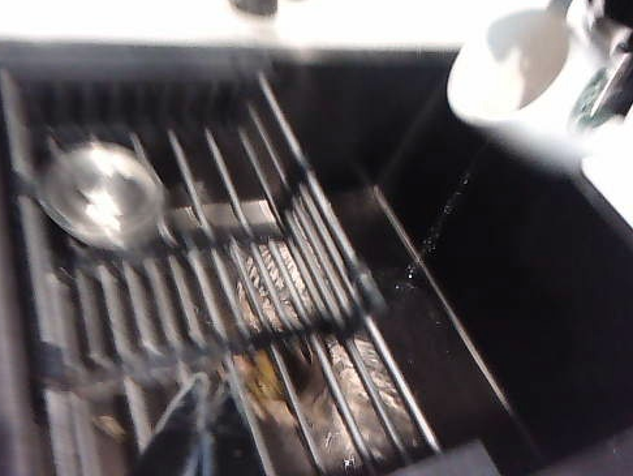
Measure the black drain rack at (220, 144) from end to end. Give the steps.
True span ≈ 19.7 cm
Endpoints: (22, 236), (318, 185)
Span in the image = sqrt((318 - 22)^2 + (236 - 185)^2) = 300 px
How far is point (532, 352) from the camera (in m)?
0.55
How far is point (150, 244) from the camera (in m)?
0.42
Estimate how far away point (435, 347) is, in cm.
59.9
